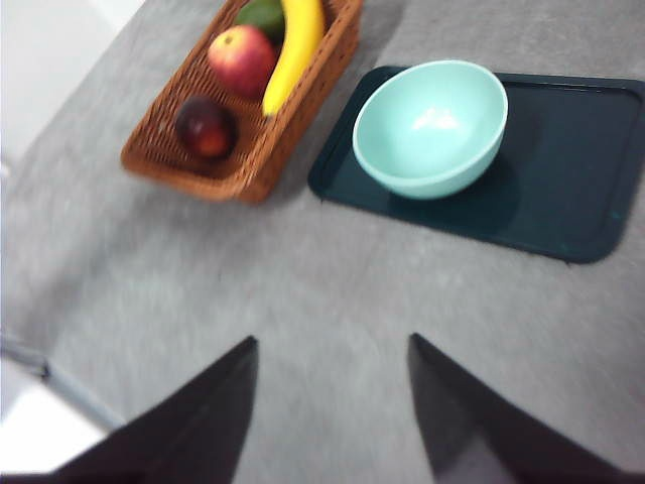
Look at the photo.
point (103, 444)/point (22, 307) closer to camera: point (103, 444)
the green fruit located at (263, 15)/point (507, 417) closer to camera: point (507, 417)
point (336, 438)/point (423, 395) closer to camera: point (423, 395)
